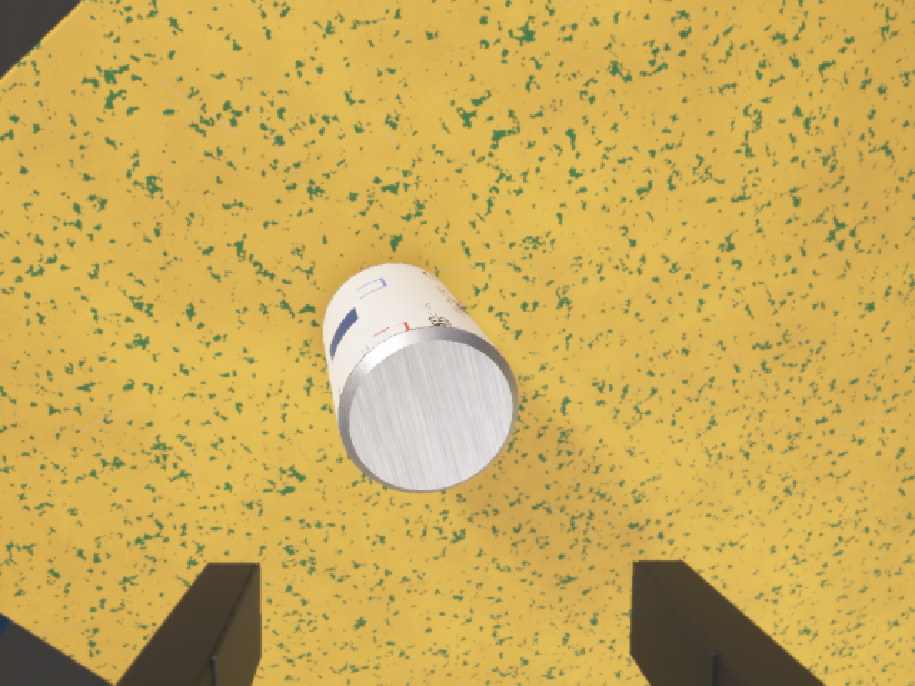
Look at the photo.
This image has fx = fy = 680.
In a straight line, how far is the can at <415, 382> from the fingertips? 14.6 centimeters
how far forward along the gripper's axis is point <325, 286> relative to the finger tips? 24.3 centimeters
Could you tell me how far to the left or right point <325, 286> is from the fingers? left by 4.4 centimeters
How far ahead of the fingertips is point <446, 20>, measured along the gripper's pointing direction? 21.9 centimeters
